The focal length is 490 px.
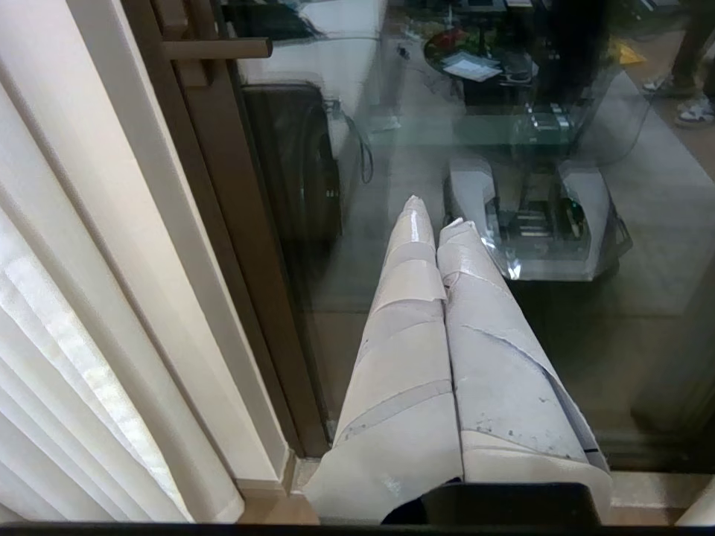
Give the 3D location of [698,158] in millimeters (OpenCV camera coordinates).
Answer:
(448, -144, 595)

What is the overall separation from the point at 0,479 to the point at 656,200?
1090 millimetres

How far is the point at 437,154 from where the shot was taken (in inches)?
25.16

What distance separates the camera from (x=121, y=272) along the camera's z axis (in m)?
0.680

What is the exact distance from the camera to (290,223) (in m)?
0.745

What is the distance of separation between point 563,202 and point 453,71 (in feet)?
0.828

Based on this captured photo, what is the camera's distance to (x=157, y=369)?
76.1 centimetres

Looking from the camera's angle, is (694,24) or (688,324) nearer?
(694,24)

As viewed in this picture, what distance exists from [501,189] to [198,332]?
0.503 metres

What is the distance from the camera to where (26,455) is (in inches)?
29.63

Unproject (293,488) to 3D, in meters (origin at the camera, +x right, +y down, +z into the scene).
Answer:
(-0.161, 0.569, 1.238)

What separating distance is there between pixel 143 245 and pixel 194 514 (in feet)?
1.886

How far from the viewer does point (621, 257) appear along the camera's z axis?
723 millimetres

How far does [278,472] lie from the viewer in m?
1.141

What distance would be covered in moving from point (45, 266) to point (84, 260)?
0.051m

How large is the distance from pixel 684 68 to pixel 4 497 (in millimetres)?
1196

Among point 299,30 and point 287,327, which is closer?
point 299,30

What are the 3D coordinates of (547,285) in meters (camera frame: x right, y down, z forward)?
(0.319, 0.031, 0.784)

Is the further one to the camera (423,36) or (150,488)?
(150,488)

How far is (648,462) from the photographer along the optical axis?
110.6 centimetres

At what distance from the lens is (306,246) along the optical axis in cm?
77.9
